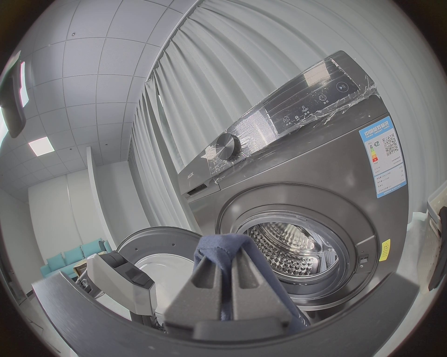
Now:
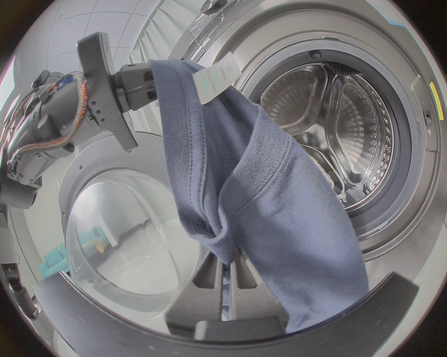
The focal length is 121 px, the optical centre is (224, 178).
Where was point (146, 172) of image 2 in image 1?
[185, 257]
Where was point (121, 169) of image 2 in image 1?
[168, 254]
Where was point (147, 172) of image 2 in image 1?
[185, 257]
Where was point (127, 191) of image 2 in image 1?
[172, 266]
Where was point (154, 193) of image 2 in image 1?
[189, 267]
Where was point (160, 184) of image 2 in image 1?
[193, 263]
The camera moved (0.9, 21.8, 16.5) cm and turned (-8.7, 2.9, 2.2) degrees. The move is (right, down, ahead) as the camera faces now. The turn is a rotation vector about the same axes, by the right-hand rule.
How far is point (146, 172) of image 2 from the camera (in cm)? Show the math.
Match in image 1: (185, 257)
Lens distortion: too large to triangulate
Depth ≈ 20.2 cm
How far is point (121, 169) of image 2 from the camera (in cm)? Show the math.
Match in image 1: (168, 254)
Lens distortion: too large to triangulate
Depth ≈ 18.9 cm
